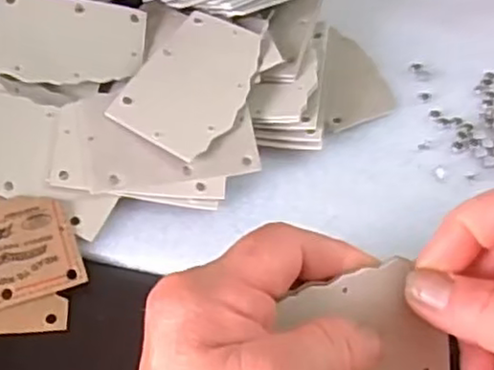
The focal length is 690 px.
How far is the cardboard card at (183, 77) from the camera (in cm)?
35.9
